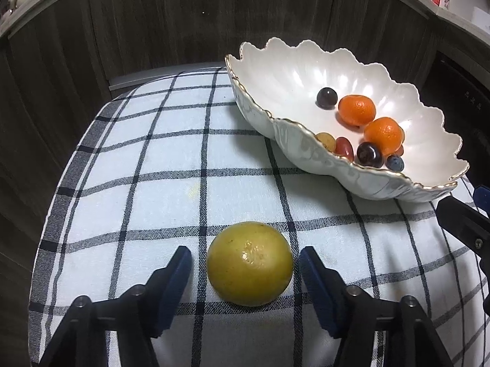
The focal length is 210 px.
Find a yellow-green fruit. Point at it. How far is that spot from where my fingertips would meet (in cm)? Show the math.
Where the fingertips would meet: pixel (244, 251), depth ≈ 13.1 cm
Yellow-green fruit: pixel (250, 258), depth ≈ 9.2 cm
Ahead = object depth − fingertip depth = 9.2 − 13.1 = -3.9 cm
Right of the fingertips ≈ 0.3 cm
Down from the fingertips ≈ -0.7 cm
Distance = √(ahead² + right² + down²) = √((-3.9)² + 0.3² + (-0.7)²) = 4.0 cm
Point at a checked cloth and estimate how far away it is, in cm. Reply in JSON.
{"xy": [169, 165], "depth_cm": 17.2}
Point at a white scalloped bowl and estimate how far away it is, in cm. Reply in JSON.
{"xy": [277, 81], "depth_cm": 24.0}
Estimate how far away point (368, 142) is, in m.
0.168
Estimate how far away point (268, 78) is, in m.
0.231
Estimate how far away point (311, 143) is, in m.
0.109
